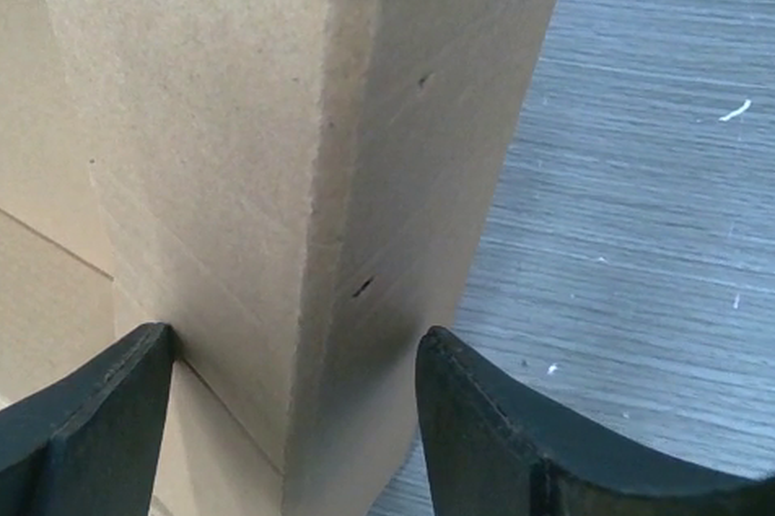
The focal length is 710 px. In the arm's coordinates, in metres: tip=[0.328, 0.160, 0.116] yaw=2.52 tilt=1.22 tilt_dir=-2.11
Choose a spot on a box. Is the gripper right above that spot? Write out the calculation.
Box: pixel (197, 51)
Where the gripper would land: (288, 341)
Offset right in the picture ≈ 0.002 m
Offset up in the picture ≈ 0.026 m
Picture right, in the arm's axes = (cos(yaw), sin(yaw)) = (cos(2.52), sin(2.52)) = (-0.813, 0.582)
Picture up, in the arm's axes = (-sin(yaw), cos(yaw)) = (-0.582, -0.813)
Move = offset right * picture right + offset up * picture up = 0.002 * (-0.813, 0.582) + 0.026 * (-0.582, -0.813) = (-0.017, -0.020) m
Goal = tip + move = (0.328, 0.160) + (-0.017, -0.020) = (0.311, 0.140) m
Length of the move = sqrt((-0.017)^2 + (-0.020)^2) = 0.026 m
Lined up (within 0.02 m)? 0.026 >= 0.02, so no
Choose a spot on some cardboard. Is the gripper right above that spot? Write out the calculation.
Cardboard: pixel (303, 4)
Where the gripper would land: (288, 341)
Offset right in the picture ≈ 0.020 m
Offset up in the picture ≈ 0.020 m
Picture right, in the arm's axes = (cos(yaw), sin(yaw)) = (cos(2.52), sin(2.52)) = (-0.813, 0.582)
Picture up, in the arm's axes = (-sin(yaw), cos(yaw)) = (-0.582, -0.813)
Move = offset right * picture right + offset up * picture up = 0.020 * (-0.813, 0.582) + 0.020 * (-0.582, -0.813) = (-0.028, -0.005) m
Goal = tip + move = (0.328, 0.160) + (-0.028, -0.005) = (0.300, 0.155) m
Length of the move = sqrt((-0.028)^2 + (-0.005)^2) = 0.028 m
Lined up (within 0.02 m)? 0.028 >= 0.02, so no
